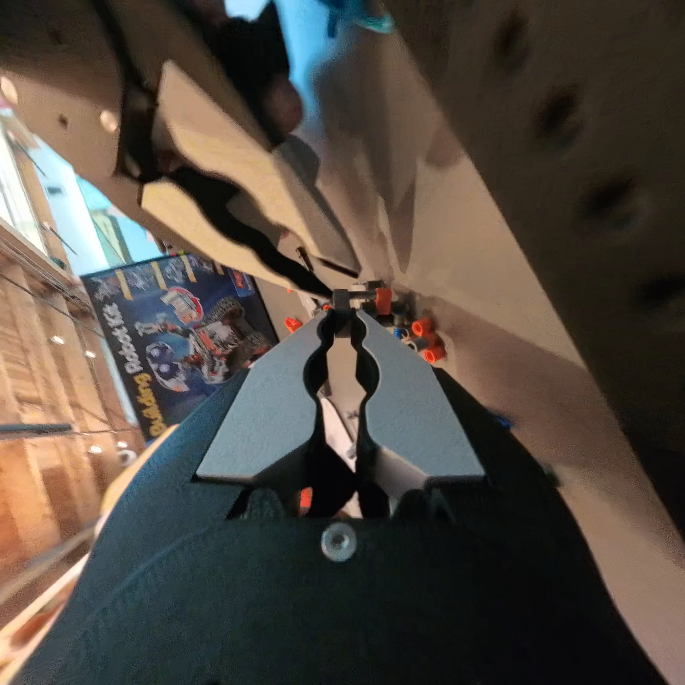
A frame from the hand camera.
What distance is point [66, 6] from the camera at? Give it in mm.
88

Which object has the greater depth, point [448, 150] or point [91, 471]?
point [91, 471]

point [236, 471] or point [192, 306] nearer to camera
point [236, 471]

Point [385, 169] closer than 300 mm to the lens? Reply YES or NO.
YES

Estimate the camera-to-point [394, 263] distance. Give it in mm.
159

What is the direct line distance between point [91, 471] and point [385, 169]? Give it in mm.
6226

